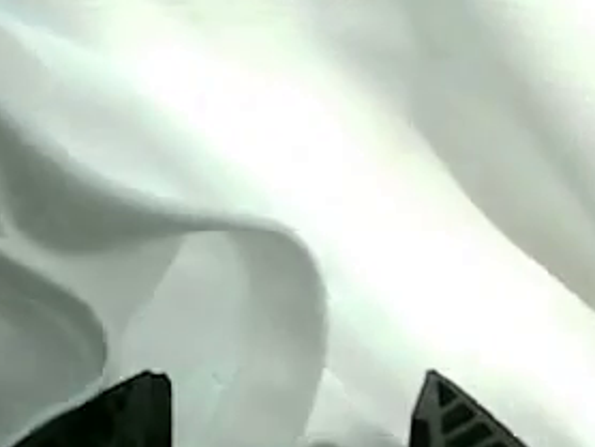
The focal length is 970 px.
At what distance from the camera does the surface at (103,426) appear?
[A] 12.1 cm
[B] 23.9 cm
A
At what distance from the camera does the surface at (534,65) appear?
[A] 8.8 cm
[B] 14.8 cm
B
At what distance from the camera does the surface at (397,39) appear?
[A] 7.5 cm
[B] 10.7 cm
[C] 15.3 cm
C
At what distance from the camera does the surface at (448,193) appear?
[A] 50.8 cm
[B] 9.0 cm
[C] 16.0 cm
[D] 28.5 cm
C
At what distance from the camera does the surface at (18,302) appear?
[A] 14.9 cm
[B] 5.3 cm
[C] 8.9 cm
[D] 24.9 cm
A
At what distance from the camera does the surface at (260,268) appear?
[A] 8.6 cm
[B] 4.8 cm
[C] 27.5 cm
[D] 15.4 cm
D
